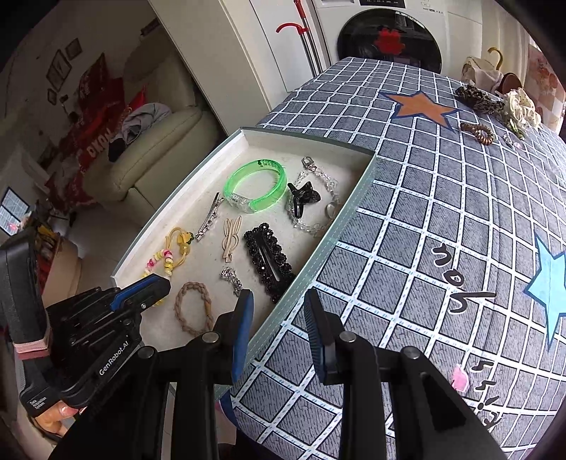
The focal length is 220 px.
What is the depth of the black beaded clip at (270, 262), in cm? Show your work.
Actual size ≈ 2.9 cm
Endpoints: (255, 270), (285, 255)
Size in the image = √((285 − 255)² + (270 − 255)²) = 34 px
Distance = focal length × actual size ÷ size in the image = 220 × 2.9 ÷ 34 = 18.8 cm
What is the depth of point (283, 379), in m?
0.151
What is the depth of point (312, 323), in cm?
10.0
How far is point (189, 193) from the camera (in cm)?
28.2
